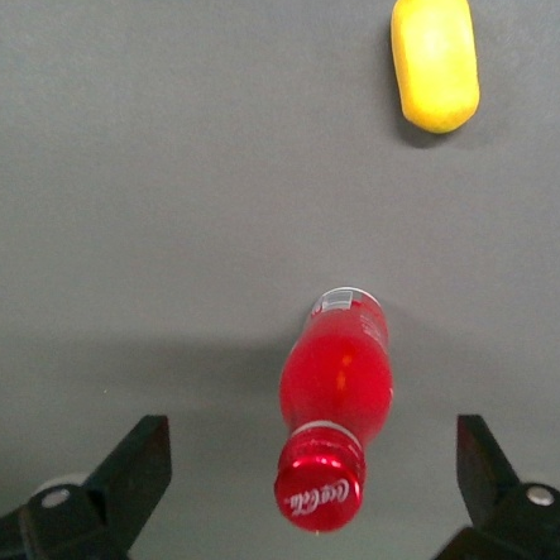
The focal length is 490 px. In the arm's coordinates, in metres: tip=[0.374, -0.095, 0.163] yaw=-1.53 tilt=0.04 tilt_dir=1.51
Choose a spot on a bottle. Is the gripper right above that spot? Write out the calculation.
Bottle: pixel (336, 376)
Spot straight below the gripper: (308, 424)
Offset right in the picture ≈ 0.007 m
Offset up in the picture ≈ 0.002 m
Picture right, in the arm's axes = (cos(yaw), sin(yaw)) = (cos(-1.53), sin(-1.53)) = (0.041, -0.999)
Picture up, in the arm's axes = (-sin(yaw), cos(yaw)) = (0.999, 0.041)
Move = offset right * picture right + offset up * picture up = 0.007 * (0.041, -0.999) + 0.002 * (0.999, 0.041) = (0.002, -0.007) m
New position = tip + move = (0.374, -0.095) + (0.002, -0.007) = (0.376, -0.102) m
Distance to move = sqrt(0.002^2 + (-0.007)^2) = 0.007 m
Lined up (within 0.02 m)? 0.007 < 0.02, so yes
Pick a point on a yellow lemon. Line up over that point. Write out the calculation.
Yellow lemon: pixel (431, 25)
Spot straight below the gripper: (308, 424)
Offset right in the picture ≈ 0.058 m
Offset up in the picture ≈ 0.162 m
Picture right, in the arm's axes = (cos(yaw), sin(yaw)) = (cos(-1.53), sin(-1.53)) = (0.041, -0.999)
Picture up, in the arm's axes = (-sin(yaw), cos(yaw)) = (0.999, 0.041)
Move = offset right * picture right + offset up * picture up = 0.058 * (0.041, -0.999) + 0.162 * (0.999, 0.041) = (0.164, -0.051) m
New position = tip + move = (0.374, -0.095) + (0.164, -0.051) = (0.538, -0.146) m
Distance to move = sqrt(0.164^2 + (-0.051)^2) = 0.172 m
Already lined up (within 0.02 m)? 0.172 >= 0.02, so no
